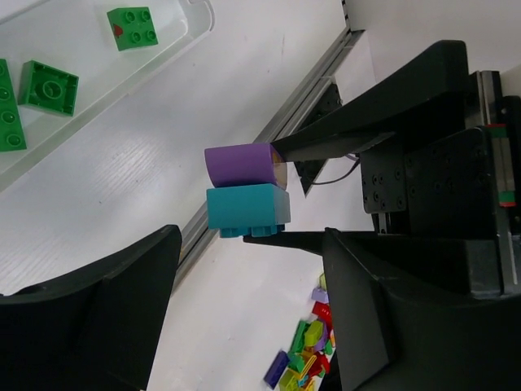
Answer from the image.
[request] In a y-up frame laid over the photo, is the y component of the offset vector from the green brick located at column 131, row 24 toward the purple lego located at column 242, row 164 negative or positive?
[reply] negative
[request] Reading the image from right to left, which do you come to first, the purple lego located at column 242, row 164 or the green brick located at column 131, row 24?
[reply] the purple lego
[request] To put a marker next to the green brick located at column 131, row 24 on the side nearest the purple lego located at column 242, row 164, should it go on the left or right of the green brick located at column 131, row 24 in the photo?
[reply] right
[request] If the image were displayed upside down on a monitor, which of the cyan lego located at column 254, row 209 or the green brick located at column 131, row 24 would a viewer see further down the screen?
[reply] the green brick
